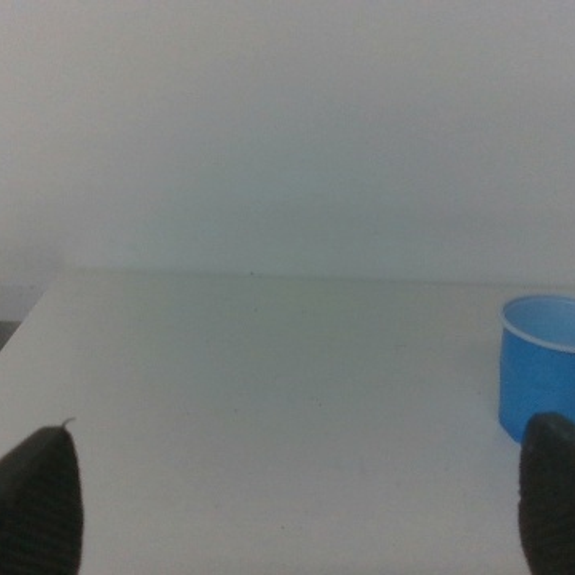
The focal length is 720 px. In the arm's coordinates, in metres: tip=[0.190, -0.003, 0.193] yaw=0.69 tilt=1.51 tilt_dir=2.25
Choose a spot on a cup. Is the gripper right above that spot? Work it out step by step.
Cup: at (559, 366)
Where the gripper would land: below the picture
Error right in the picture ≈ 0.160 m
Error up in the picture ≈ 0.244 m
Picture right, in the arm's axes = (cos(yaw), sin(yaw)) = (cos(0.69), sin(0.69)) = (0.771, 0.637)
Picture up, in the arm's axes = (-sin(yaw), cos(yaw)) = (-0.637, 0.771)
Move = error right × picture right + error up × picture up = 0.160 × (0.771, 0.637) + 0.244 × (-0.637, 0.771) = (-0.032, 0.290) m
New position = tip + move = (0.190, -0.003) + (-0.032, 0.290) = (0.158, 0.287) m
Distance to move = √((-0.032)² + 0.290²) = 0.292 m
Lined up (within 0.02 m)? 0.292 ≥ 0.02, so no
